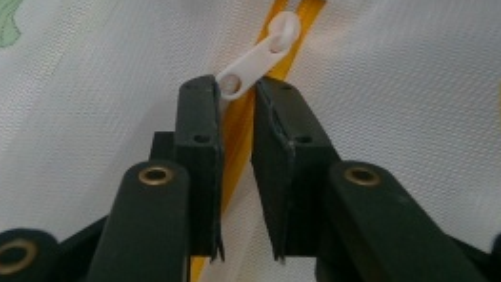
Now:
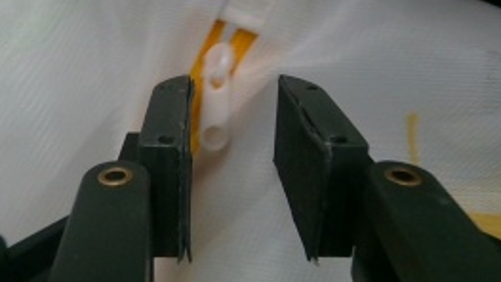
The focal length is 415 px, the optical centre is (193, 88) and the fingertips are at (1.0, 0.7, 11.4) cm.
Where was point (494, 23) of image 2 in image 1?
out of view
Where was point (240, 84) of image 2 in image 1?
[308, 55]
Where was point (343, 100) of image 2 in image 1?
[425, 67]
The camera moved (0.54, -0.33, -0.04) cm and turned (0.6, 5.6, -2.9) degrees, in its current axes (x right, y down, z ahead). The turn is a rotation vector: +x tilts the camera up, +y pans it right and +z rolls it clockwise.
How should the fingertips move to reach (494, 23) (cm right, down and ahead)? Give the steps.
Same point in image 1: out of view, so can't triangulate
Depth ≈ 10.8 cm
Right of the camera = (x − centre x) × depth / focal length = (494 − 193) × 10.8 / 415 = 7.8 cm
Down from the camera = (y − centre y) × depth / focal length = (23 − 88) × 10.8 / 415 = -1.7 cm
From the fingertips = (right, down, depth) − fingertips = (7.8, -1.7, 10.8) − (1.0, 0.7, 11.4) = (6.8, -2.4, -0.6) cm
Between the fingers? no
